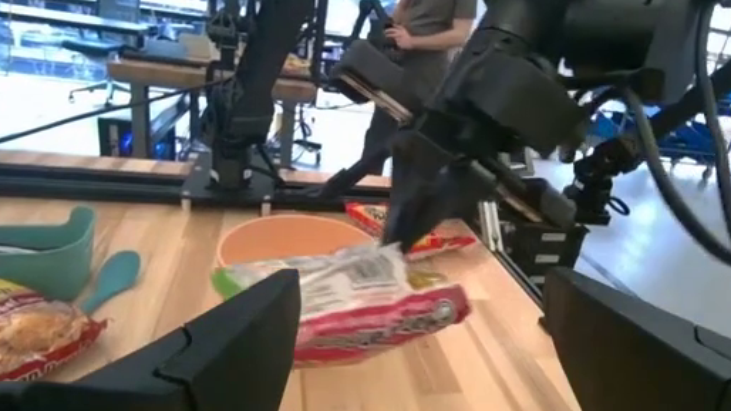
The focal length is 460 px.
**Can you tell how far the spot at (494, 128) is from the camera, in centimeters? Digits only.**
26.3

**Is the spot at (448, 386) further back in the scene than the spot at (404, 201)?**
Yes

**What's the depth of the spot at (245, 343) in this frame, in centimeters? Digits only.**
7.4

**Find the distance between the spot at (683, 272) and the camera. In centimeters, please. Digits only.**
269.2

